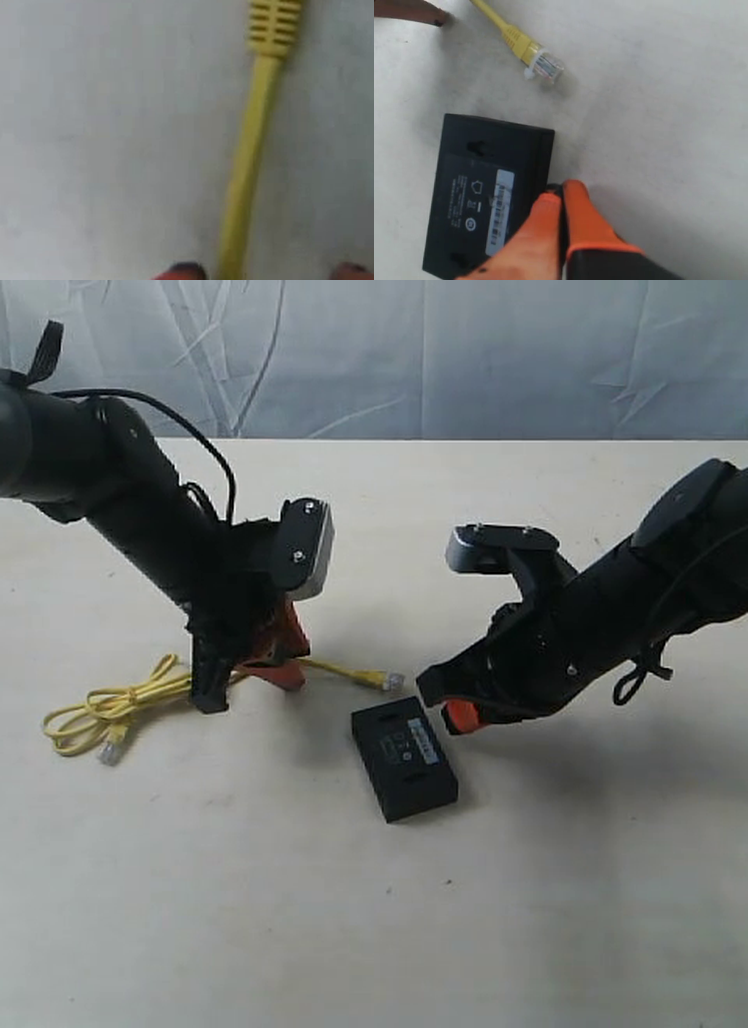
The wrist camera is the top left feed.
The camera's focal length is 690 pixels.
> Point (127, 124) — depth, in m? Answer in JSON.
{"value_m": 0.137}
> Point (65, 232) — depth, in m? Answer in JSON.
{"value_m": 0.138}
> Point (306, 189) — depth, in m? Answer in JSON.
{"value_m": 0.127}
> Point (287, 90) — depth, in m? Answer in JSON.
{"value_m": 0.130}
